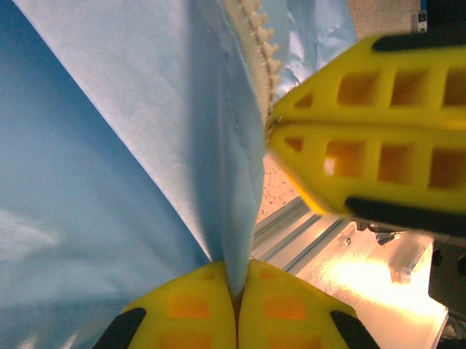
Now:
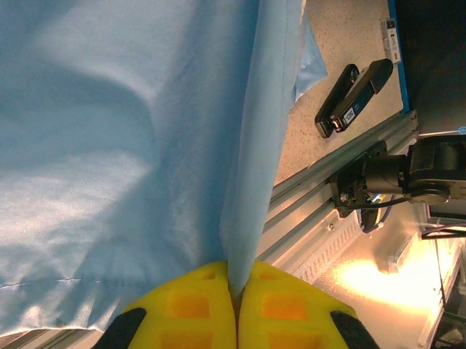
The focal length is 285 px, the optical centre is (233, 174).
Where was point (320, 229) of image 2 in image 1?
[338, 243]
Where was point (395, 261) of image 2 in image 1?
[408, 273]
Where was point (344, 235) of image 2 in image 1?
[361, 248]
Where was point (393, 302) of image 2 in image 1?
[403, 314]
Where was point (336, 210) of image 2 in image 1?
[353, 222]
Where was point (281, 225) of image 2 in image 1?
[298, 242]
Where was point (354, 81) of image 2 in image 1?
hidden
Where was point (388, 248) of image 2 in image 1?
[401, 259]
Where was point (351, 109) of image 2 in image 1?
hidden
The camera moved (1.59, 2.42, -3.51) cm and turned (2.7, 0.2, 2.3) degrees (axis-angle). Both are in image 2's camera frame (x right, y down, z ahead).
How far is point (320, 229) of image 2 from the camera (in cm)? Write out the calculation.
Same point in image 1: (338, 243)
Lens distortion: small
Without the rotation = (338, 243) rotated by (-2.7, -0.2, -2.3) degrees = (341, 253)
Shift in y = 253 - 229 = 24 px
Pixels from centre = 253 - 174 = 79 px
Depth = (focal length * move down - pixels from centre * move ahead) / shift = (285 * 2.42 - 79 * (-3.51)) / 24 = (689.7 - (-277.29)) / 24 = 966.99 / 24 = 40.3 cm
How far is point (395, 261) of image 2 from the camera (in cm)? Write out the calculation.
Same point in image 1: (408, 273)
Lens distortion: small
Without the rotation = (408, 273) rotated by (-2.7, -0.2, -2.3) degrees = (414, 281)
Shift in y = 281 - 261 = 20 px
Pixels from centre = 281 - 174 = 107 px
Depth = (focal length * move down - pixels from centre * move ahead) / shift = (285 * 2.42 - 107 * (-3.51)) / 20 = (689.7 - (-375.57)) / 20 = 1065.27 / 20 = 53.3 cm
